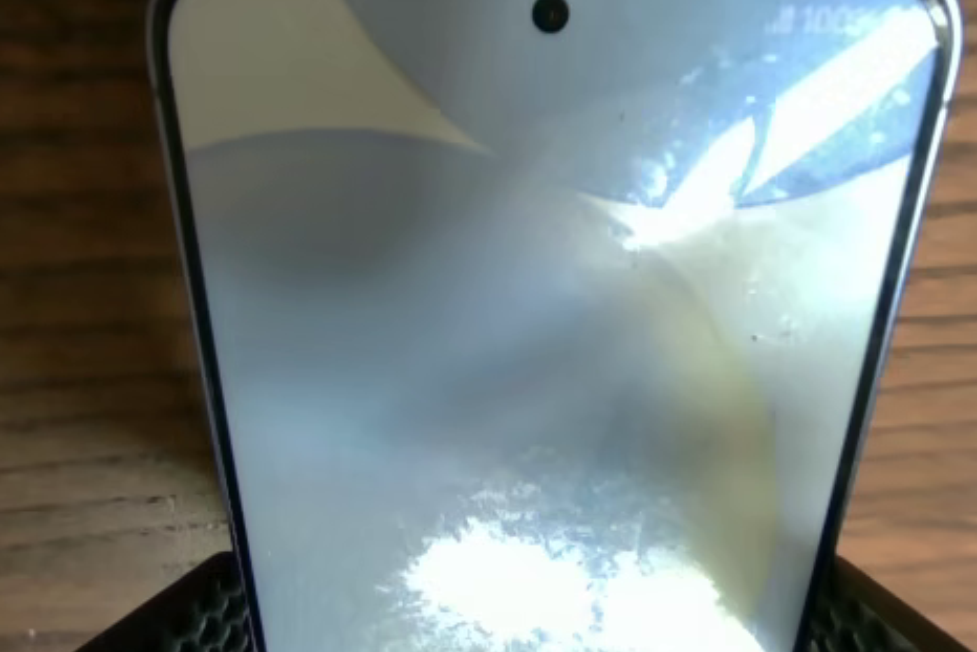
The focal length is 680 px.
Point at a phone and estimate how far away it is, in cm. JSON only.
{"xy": [552, 185], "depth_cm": 6.5}
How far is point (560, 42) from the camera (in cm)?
6.1
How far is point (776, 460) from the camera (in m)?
0.077
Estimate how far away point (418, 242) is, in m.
0.068
